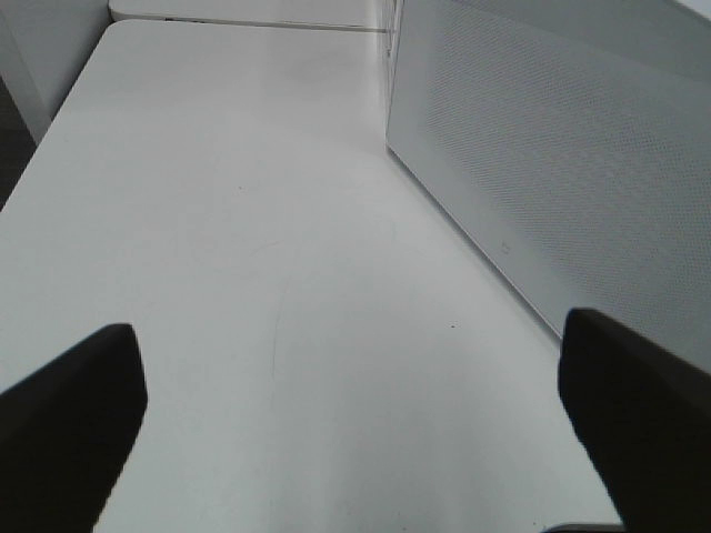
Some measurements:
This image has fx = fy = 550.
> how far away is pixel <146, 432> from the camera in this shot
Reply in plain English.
Around 35.9 cm.
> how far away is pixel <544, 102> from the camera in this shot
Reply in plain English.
Around 34.2 cm.
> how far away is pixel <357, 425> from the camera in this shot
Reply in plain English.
Around 36.8 cm.
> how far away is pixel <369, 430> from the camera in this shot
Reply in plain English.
Around 36.7 cm.
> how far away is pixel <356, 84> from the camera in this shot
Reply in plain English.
Around 62.6 cm.
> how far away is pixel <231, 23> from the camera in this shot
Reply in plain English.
Around 69.8 cm.
